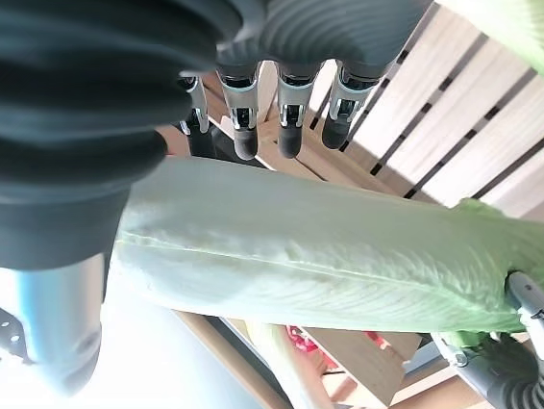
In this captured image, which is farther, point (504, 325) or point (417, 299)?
point (504, 325)

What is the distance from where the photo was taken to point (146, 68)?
5.6 cm

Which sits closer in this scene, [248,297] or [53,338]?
[53,338]

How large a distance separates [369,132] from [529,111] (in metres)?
0.219

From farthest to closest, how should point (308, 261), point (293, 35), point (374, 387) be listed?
1. point (374, 387)
2. point (308, 261)
3. point (293, 35)

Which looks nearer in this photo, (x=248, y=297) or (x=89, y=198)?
(x=89, y=198)

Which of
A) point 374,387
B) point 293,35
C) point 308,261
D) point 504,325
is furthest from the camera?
point 374,387

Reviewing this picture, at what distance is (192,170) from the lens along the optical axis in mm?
137

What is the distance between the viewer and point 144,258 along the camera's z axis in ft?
0.408

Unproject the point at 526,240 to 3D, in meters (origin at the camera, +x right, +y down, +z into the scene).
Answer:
(0.166, 0.024, 0.201)

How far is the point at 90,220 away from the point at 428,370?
0.553 m

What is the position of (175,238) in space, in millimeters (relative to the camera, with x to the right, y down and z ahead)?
(-39, 14, 123)

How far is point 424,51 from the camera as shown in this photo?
0.459 m

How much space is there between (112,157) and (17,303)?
0.036 meters

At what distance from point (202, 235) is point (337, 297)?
74mm

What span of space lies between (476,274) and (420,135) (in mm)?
390

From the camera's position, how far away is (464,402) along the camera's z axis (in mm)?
412

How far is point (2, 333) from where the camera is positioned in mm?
65

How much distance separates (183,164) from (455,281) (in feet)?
0.493

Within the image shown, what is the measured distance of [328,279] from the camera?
5.55 inches

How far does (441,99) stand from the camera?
47.0 cm

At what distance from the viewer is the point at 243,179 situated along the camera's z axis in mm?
143

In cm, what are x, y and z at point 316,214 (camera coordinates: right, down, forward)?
(2.1, 0.5, 14.8)
